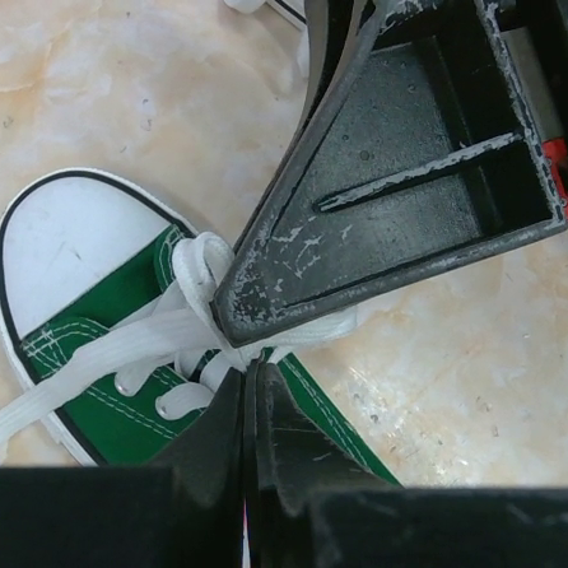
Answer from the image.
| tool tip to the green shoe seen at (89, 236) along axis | 0.07 m. |
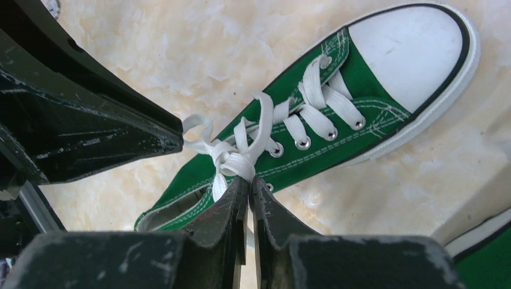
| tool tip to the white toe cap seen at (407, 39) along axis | 0.06 m. |
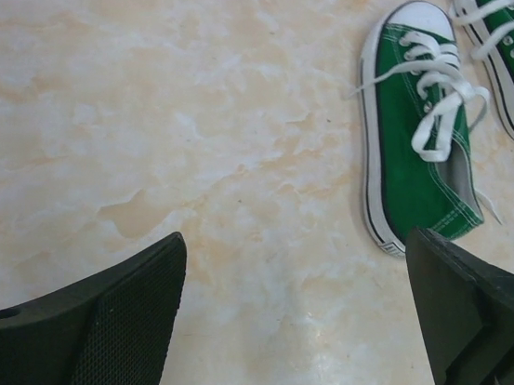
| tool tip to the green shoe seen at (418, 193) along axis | 0.09 m. |
